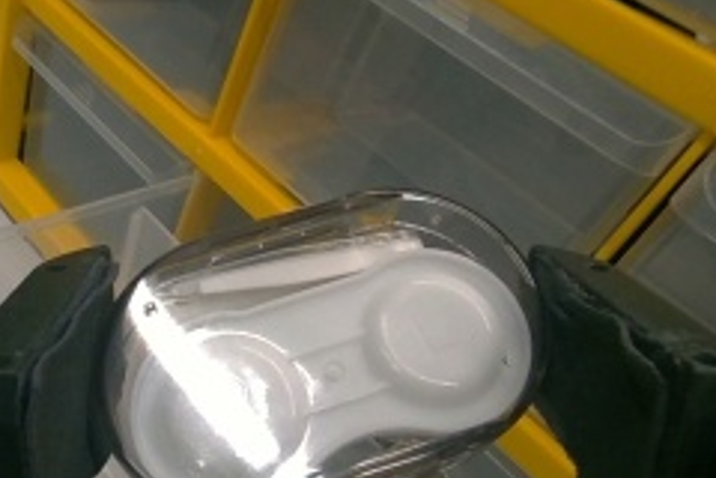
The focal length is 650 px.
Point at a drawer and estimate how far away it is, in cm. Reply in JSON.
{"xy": [416, 94], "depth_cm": 17.6}
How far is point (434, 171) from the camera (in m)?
0.179
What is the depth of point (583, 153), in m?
0.150
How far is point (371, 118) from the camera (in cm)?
18.7
